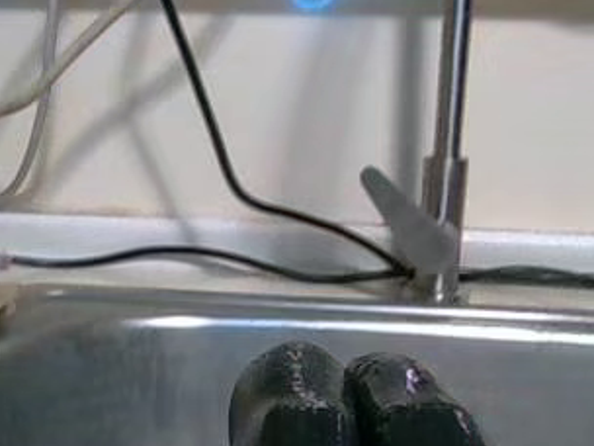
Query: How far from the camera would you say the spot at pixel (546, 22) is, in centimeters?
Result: about 51.7 centimeters
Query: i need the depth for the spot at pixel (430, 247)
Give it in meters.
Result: about 0.452 meters
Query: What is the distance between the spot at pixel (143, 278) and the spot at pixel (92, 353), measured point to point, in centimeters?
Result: about 10.5 centimeters
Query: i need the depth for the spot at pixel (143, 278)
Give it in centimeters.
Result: about 53.1 centimeters
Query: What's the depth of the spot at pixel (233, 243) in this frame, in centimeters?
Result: about 55.1 centimeters
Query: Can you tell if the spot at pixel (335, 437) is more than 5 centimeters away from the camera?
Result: yes
